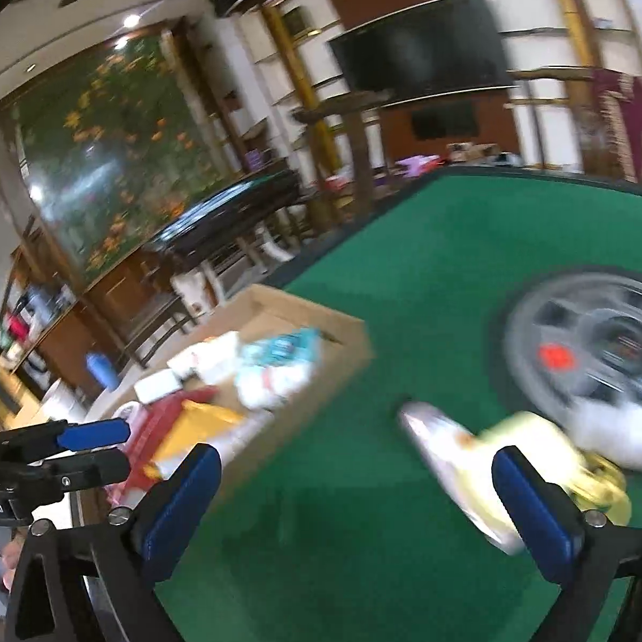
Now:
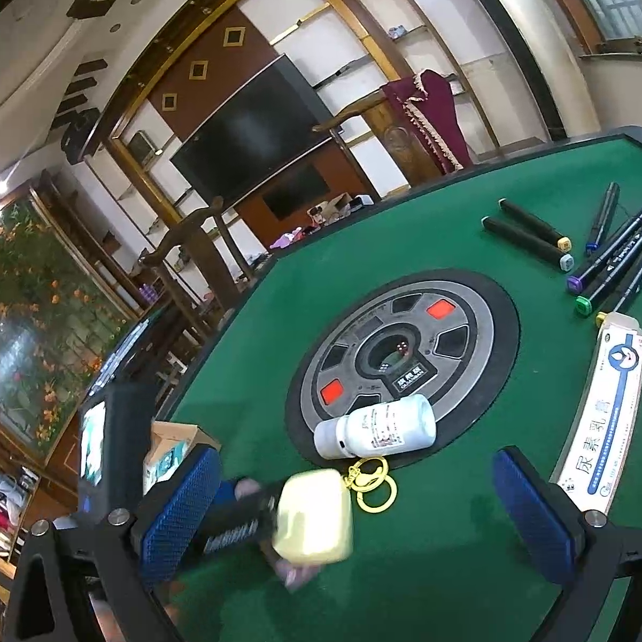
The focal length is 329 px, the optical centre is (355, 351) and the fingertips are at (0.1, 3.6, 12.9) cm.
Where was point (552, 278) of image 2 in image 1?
out of view
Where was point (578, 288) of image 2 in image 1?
out of view
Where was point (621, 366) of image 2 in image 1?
out of view
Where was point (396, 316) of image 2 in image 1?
[628, 308]
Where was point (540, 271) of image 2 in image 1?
out of view
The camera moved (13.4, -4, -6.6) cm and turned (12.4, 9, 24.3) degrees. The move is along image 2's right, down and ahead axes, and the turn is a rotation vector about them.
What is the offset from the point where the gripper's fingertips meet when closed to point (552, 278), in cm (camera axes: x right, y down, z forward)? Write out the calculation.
In image 1: out of view, so can't triangulate
Depth ≈ 24.1 cm
Right of the camera ≈ 17.0 cm
Down from the camera ≈ -6.3 cm
From the fingertips = (right, down, depth) - fingertips = (17.0, -6.3, 24.1) - (0.1, 3.6, 12.9) = (16.9, -9.9, 11.2) cm
Between the fingers? no
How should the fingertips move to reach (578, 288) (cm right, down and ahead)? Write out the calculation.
In image 1: out of view, so can't triangulate
Depth ≈ 20.6 cm
Right of the camera ≈ 17.1 cm
Down from the camera ≈ -4.9 cm
From the fingertips = (right, down, depth) - fingertips = (17.1, -4.9, 20.6) - (0.1, 3.6, 12.9) = (17.0, -8.5, 7.7) cm
Between the fingers? no
